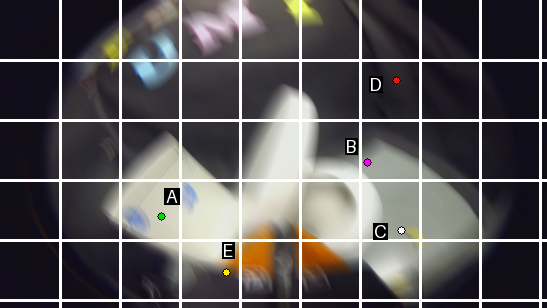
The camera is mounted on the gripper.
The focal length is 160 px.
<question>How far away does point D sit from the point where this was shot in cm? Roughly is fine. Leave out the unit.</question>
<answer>54</answer>
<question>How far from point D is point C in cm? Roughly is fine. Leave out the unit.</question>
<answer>78</answer>
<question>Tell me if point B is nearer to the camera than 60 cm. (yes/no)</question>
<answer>no</answer>
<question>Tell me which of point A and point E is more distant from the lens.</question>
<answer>point A</answer>
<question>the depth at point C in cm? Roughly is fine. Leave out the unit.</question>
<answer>38</answer>
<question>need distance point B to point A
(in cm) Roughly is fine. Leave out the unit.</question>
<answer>91</answer>
